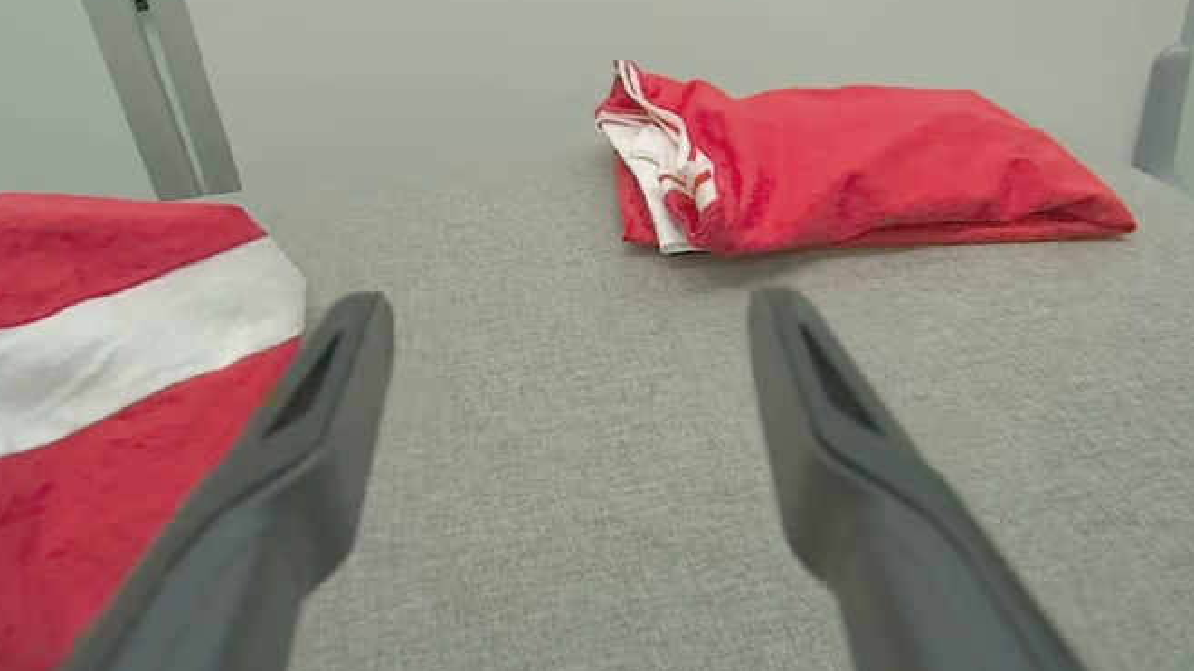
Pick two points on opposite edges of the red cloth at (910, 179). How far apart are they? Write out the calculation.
Physical span: about 20.7 cm
Edge pixels: (619, 155), (1115, 196)
Span in pixels = sqrt((1115 - 619)^2 + (196 - 155)^2) = 498 px
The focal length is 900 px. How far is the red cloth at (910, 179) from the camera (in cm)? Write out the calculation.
Depth = focal length * physical span / span in pixels = 900 * 20.7 / 498 = 37.4 cm
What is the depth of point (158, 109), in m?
0.794
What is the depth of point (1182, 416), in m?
0.277
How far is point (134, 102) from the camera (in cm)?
78.8
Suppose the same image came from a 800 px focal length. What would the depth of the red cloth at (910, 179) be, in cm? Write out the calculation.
Depth = focal length * physical span / span in pixels = 800 * 20.7 / 498 = 33.3 cm
